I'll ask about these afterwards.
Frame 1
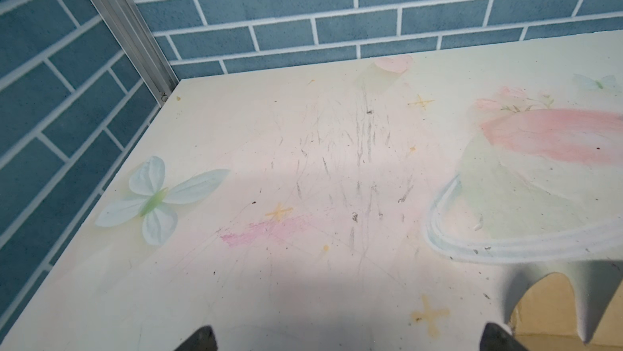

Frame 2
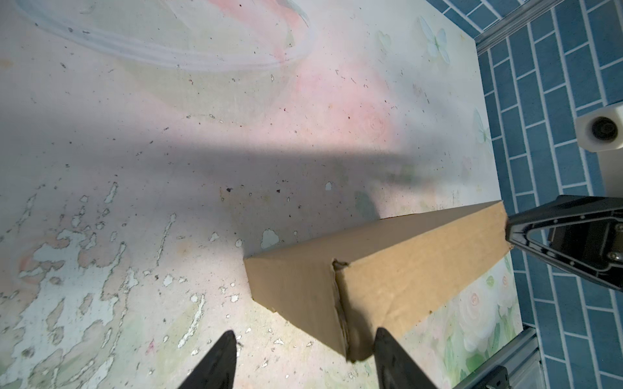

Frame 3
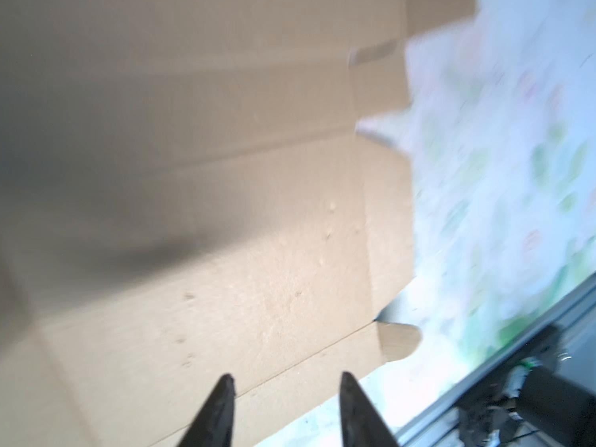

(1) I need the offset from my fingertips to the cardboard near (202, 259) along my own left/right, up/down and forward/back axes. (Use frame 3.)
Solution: To touch the cardboard near (202, 259), the robot must shift its gripper 45 mm to the left, 6 mm up and 68 mm forward.
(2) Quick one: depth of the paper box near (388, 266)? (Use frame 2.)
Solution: The distance from the camera to the paper box near (388, 266) is 105 mm.
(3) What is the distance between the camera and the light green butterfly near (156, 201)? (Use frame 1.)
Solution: Along the camera's viewing axis, the light green butterfly near (156, 201) is 258 mm out.
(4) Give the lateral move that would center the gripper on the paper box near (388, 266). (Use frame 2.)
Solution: With respect to the gripper tips, the lateral displacement of the paper box near (388, 266) is 42 mm to the right.
